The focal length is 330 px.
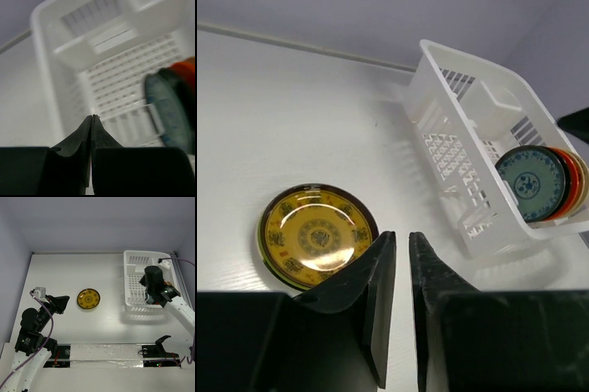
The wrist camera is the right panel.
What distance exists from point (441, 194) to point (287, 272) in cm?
32.1

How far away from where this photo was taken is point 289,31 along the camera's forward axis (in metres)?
0.65

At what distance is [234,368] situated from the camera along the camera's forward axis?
0.03 metres

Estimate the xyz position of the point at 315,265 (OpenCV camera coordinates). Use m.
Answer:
(-0.097, 0.088, 0.411)

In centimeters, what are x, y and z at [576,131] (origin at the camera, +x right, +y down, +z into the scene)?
(25.0, -8.9, 42.5)

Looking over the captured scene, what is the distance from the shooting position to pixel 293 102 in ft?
1.85

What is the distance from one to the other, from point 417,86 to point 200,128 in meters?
0.38

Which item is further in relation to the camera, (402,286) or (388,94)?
(388,94)

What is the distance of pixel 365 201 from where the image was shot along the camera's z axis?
1.693ft

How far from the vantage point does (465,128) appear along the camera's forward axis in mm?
502

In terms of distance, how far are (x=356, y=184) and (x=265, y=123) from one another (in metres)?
0.17

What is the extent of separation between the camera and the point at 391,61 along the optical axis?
0.79 meters

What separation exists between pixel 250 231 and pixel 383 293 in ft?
1.14

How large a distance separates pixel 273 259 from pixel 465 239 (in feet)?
1.02

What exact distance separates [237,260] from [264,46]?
418mm

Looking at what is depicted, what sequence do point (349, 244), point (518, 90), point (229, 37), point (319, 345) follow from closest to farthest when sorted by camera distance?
1. point (319, 345)
2. point (349, 244)
3. point (229, 37)
4. point (518, 90)

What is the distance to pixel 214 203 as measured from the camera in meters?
0.41

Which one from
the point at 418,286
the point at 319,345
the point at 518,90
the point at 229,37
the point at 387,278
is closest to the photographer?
the point at 319,345

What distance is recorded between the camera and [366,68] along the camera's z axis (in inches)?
28.59

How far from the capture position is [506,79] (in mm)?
725

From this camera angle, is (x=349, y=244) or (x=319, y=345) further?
(x=349, y=244)

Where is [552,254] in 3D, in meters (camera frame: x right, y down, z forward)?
(0.341, 0.125, 0.668)

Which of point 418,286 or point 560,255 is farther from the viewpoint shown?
point 560,255
